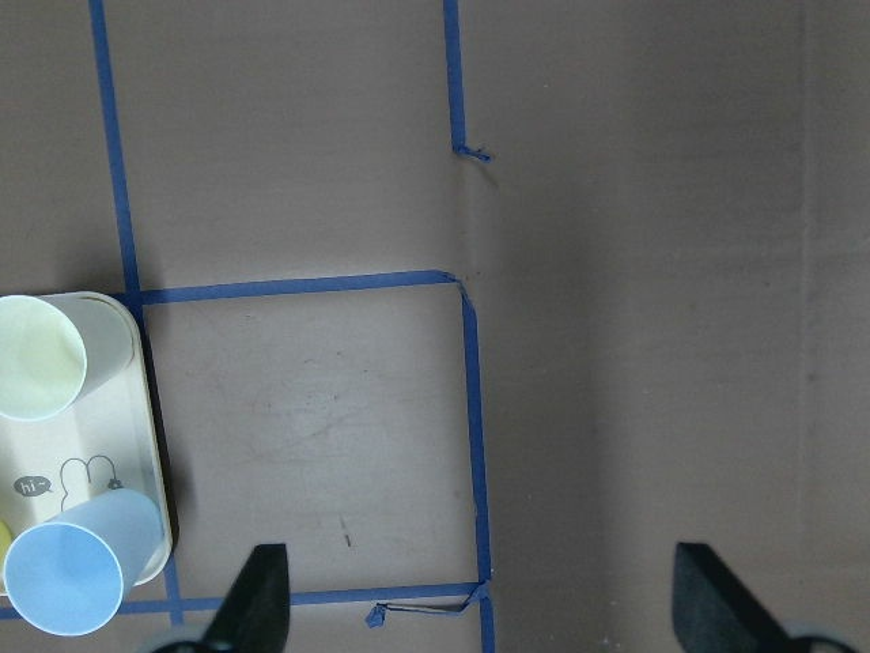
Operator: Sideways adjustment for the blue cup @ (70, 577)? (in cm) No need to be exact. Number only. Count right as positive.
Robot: -27
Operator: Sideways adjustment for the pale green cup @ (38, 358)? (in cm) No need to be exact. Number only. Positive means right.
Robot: -30
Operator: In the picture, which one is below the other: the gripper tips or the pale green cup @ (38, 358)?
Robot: the gripper tips
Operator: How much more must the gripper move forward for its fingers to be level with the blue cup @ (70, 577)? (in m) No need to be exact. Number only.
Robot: 0.26
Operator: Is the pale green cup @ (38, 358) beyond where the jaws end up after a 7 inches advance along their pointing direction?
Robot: yep
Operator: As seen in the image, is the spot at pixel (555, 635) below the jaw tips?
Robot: yep
